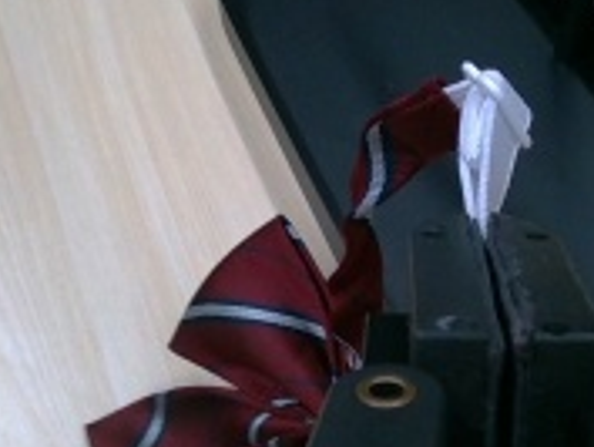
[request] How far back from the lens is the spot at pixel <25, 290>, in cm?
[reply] 28.9 centimetres.
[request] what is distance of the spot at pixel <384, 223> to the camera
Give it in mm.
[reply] 296 millimetres.
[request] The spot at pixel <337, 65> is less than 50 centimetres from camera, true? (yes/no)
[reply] Yes.
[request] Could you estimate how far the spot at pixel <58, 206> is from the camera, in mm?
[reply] 308 millimetres.
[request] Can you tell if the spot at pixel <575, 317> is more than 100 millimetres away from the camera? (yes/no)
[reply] No.
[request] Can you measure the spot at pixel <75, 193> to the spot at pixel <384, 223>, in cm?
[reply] 12.5 centimetres.
